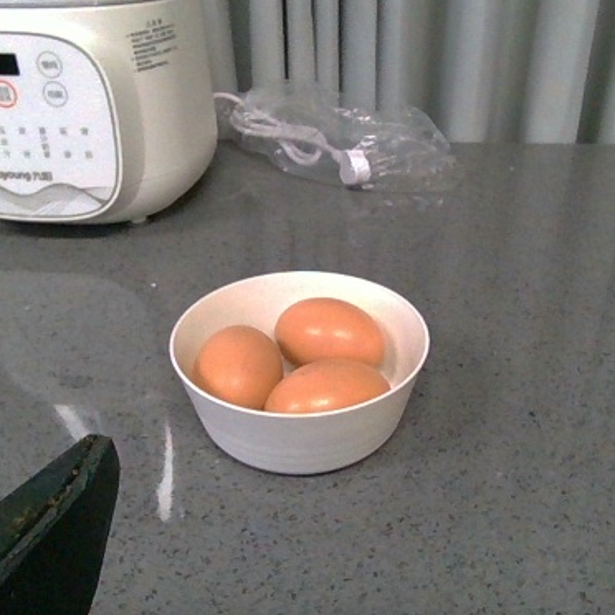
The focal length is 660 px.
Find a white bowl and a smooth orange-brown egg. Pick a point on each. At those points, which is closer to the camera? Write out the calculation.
White bowl: at (271, 442), depth ~ 26.9 cm
Smooth orange-brown egg: at (314, 329), depth ~ 32.7 cm
Comparison: 26.9 < 32.7
Closer: white bowl
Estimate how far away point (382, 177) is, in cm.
59.7
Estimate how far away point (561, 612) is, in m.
0.23
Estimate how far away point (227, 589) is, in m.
0.24
